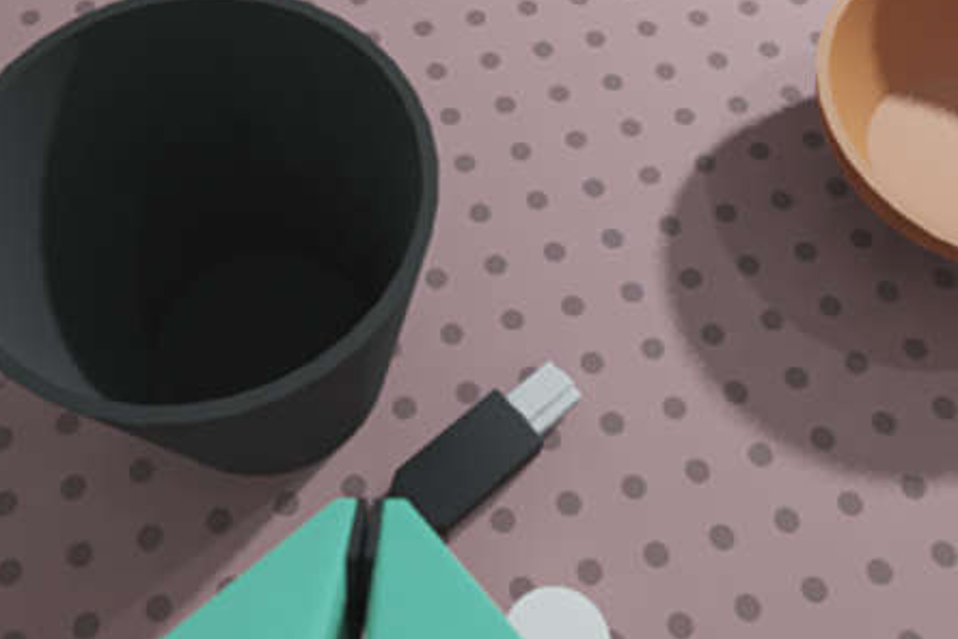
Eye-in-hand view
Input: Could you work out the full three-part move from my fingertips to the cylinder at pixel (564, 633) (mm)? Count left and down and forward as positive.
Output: -34, +48, +58
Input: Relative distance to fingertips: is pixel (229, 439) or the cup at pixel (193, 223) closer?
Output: pixel (229, 439)
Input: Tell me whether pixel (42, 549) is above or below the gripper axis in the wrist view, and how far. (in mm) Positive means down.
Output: +49
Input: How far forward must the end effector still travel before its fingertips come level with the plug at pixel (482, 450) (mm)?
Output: 99
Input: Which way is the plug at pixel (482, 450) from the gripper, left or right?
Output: right
